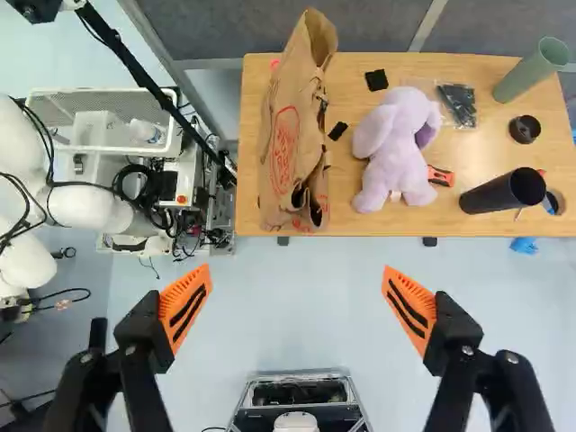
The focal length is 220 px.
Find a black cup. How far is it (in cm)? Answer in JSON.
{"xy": [496, 193], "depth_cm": 48.9}
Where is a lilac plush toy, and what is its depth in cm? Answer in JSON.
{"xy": [396, 149], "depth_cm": 51.5}
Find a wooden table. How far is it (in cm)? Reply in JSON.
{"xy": [346, 216], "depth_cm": 62.3}
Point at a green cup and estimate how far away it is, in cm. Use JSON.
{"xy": [532, 70], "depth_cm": 53.3}
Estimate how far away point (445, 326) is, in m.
0.113
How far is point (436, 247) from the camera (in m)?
1.279
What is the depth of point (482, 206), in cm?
54.4
